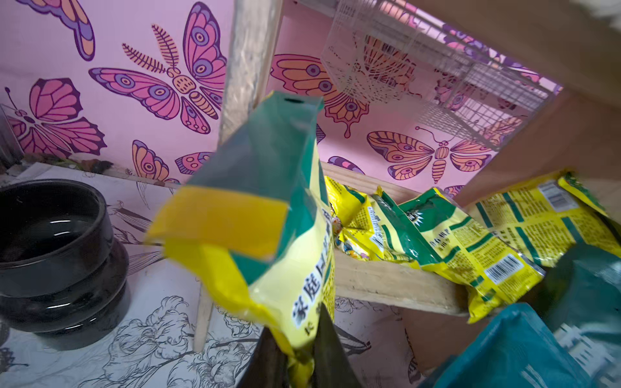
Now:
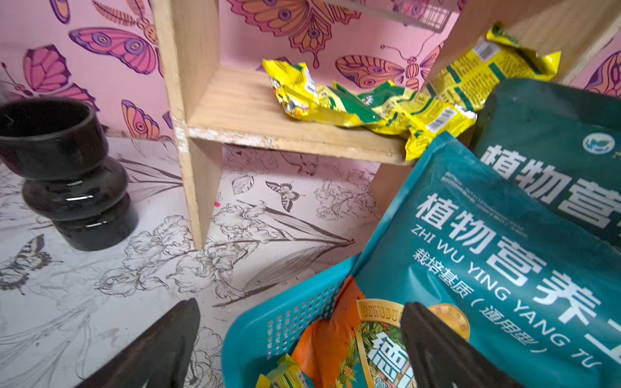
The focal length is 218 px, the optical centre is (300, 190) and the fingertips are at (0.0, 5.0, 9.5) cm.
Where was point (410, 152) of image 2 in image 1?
[474, 315]
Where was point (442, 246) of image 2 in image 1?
out of view
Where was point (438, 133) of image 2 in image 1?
[502, 287]
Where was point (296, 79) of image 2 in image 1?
[356, 217]
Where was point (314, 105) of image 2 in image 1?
[377, 258]
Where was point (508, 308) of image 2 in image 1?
out of view
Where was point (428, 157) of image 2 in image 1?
[496, 324]
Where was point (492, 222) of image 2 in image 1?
out of view
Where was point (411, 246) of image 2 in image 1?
out of view
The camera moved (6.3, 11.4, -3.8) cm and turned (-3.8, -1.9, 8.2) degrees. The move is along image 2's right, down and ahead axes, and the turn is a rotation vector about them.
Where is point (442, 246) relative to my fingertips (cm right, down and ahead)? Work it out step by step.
Match in image 1: out of view, so can't triangulate
Depth ≈ 19.0 cm
Right of the camera ≈ 12.4 cm
Down from the camera ≈ 4.6 cm
Offset = (right, down, depth) − fingertips = (12.4, 4.6, 19.0) − (0.0, 5.0, 9.5) = (12.4, -0.4, 9.5) cm
Between the fingers? no
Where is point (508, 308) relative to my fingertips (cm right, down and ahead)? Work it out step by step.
Match in image 1: out of view, so can't triangulate
Depth ≈ 16.0 cm
Right of the camera ≈ 15.4 cm
Down from the camera ≈ 8.2 cm
Offset = (right, down, depth) − fingertips = (15.4, 8.2, 16.0) − (0.0, 5.0, 9.5) = (15.4, 3.2, 6.5) cm
Between the fingers? no
